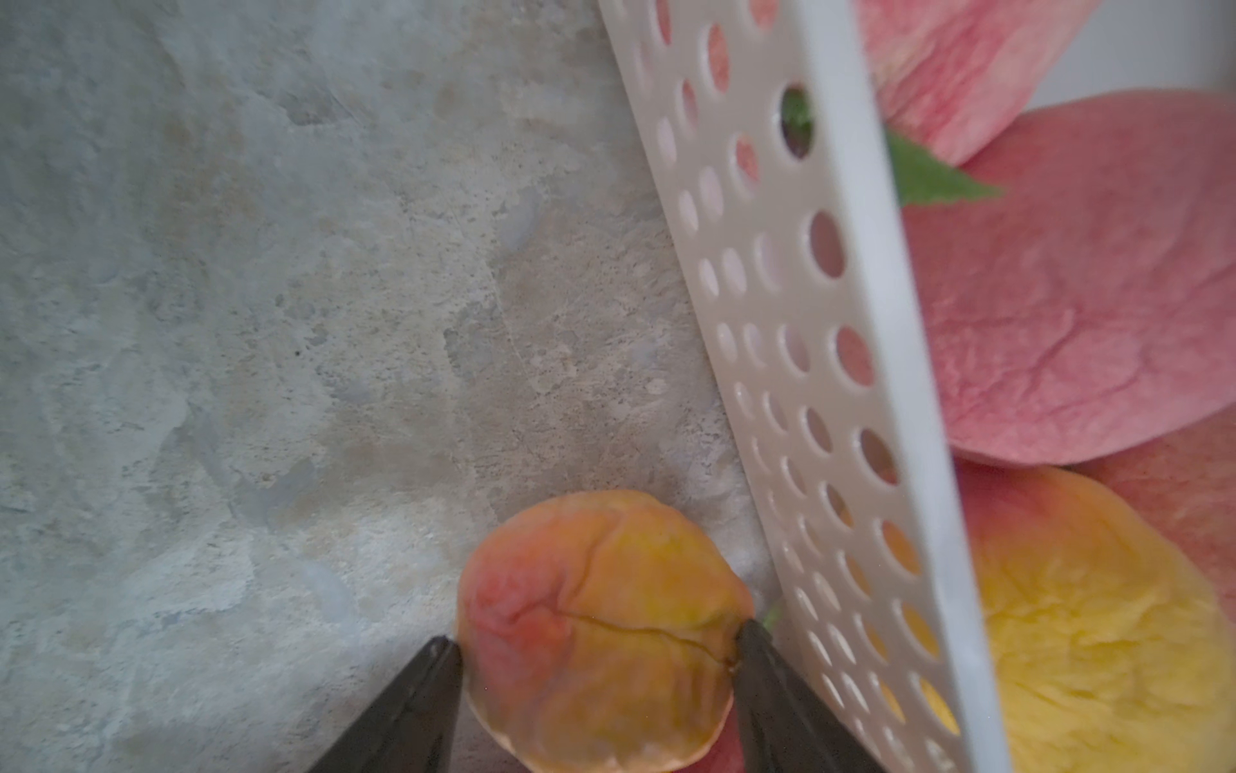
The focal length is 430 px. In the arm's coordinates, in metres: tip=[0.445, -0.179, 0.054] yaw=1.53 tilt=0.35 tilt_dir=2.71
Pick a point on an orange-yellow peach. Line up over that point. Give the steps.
Orange-yellow peach: at (602, 568)
Where the gripper would land: (604, 645)
Error right in the image ≈ -0.001 m
Error up in the image ≈ 0.019 m
Image right, in the arm's axes = (cos(yaw), sin(yaw)) = (cos(1.53), sin(1.53)) = (0.041, 0.999)
Image up, in the arm's axes = (-sin(yaw), cos(yaw)) = (-0.999, 0.041)
Move = error right × image right + error up × image up = -0.001 × (0.041, 0.999) + 0.019 × (-0.999, 0.041) = (-0.019, 0.000) m
Goal = tip + move = (0.445, -0.179) + (-0.019, 0.000) = (0.426, -0.179) m
Length of the move = √((-0.019)² + 0.000²) = 0.019 m
Lined up to begin with (within 0.02 m)? 0.019 < 0.02, so yes
